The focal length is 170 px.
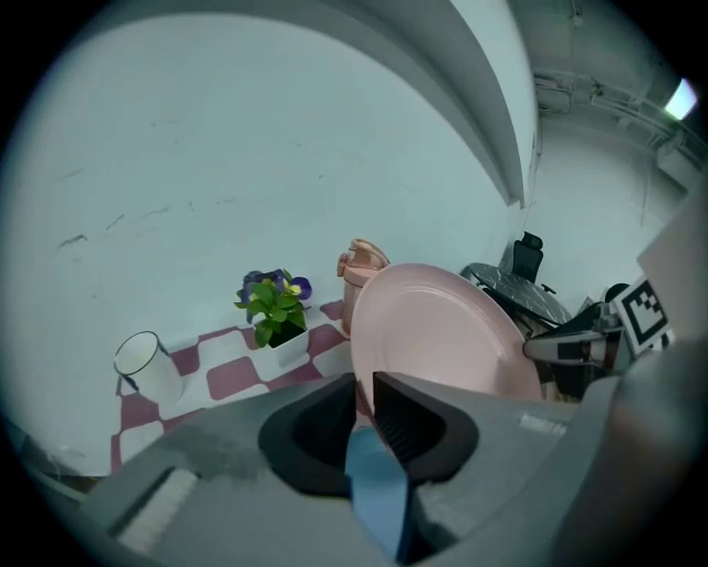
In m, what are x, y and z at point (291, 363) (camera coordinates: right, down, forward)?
(-0.110, 0.130, 0.256)

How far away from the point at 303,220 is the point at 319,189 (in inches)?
2.59

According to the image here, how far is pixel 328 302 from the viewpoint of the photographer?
420 millimetres

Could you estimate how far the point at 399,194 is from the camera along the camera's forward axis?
1.334ft

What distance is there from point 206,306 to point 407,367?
33.9 centimetres

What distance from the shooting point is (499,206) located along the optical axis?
3.637 feet

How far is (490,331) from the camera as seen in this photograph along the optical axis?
0.184 meters

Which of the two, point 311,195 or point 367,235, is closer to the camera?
point 311,195

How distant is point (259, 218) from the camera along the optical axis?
245mm

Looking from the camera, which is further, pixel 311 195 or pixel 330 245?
pixel 330 245

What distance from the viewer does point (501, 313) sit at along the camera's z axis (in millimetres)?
188

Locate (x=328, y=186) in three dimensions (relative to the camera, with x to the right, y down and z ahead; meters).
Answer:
(-0.055, -0.193, 0.290)

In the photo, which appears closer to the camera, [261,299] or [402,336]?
[402,336]

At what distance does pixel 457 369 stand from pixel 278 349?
224 millimetres

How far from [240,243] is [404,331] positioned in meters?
0.282

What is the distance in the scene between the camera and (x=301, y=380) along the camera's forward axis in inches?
9.23

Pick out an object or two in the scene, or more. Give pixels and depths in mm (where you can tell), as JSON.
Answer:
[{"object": "pink plate", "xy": [443, 331], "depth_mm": 166}, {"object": "blue plate", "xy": [376, 500]}]

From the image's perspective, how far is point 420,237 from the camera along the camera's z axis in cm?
55.4
